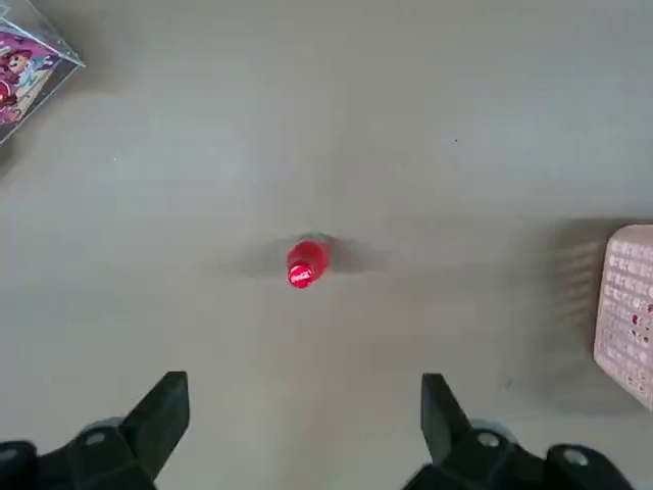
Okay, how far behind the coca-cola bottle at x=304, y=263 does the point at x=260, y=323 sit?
My estimate is 7 inches.
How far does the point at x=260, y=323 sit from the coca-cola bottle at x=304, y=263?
They're about 9 inches apart.
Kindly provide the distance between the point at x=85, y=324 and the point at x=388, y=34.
It's about 25 inches.
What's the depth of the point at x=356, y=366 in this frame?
About 25 inches.
